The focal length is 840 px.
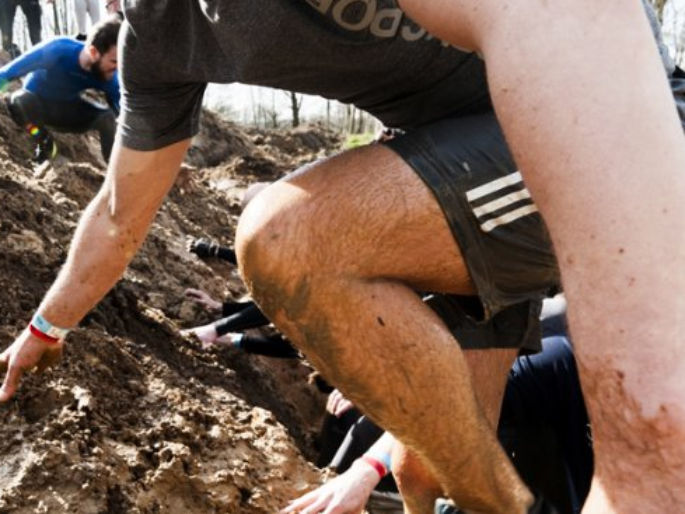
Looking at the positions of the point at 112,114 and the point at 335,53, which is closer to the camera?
the point at 335,53

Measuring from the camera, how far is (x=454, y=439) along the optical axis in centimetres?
151

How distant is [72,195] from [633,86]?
4.72 metres

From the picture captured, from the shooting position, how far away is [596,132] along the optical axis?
1.02 meters

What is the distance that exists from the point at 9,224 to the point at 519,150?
3116 mm

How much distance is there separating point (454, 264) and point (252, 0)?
609 millimetres

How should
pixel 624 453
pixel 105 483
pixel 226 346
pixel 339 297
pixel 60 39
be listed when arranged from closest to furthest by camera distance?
pixel 624 453, pixel 339 297, pixel 105 483, pixel 226 346, pixel 60 39

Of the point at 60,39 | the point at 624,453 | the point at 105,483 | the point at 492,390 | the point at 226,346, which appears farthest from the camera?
the point at 60,39

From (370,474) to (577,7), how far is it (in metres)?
2.14

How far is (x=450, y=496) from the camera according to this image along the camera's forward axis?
1.60 metres

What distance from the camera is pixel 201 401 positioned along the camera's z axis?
11.0ft

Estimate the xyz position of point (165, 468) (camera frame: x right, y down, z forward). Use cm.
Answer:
(-59, 70, 273)

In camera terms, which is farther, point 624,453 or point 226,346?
point 226,346

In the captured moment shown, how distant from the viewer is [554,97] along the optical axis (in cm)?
103

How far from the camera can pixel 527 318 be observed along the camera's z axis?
204 centimetres

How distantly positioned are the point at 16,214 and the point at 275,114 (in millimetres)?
30946

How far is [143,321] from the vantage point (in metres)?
3.72

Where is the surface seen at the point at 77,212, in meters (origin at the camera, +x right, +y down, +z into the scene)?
(-1.48, -0.25, 4.54)

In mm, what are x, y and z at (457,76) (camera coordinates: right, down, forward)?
(215, -353, 1715)

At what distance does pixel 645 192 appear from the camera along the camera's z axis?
1.02 m

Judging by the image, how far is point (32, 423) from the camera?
2.64 meters

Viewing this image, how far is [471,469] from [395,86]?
75 cm

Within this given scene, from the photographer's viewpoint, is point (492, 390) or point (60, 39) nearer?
point (492, 390)
